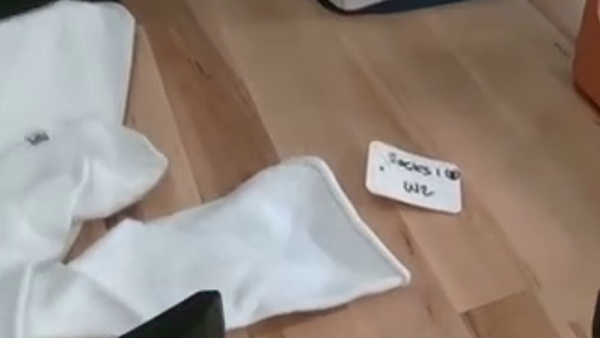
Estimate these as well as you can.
Sanity check: how long is the small paper tag near (417,175) really? Give it in cm. No need to be exact. Leave out the unit.
Answer: 5
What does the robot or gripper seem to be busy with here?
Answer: It seems to be handling or sorting white fabric items, probably socks.
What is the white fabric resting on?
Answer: The white fabric is lying on a wooden surface.
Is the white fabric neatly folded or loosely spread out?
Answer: Loosely spread out
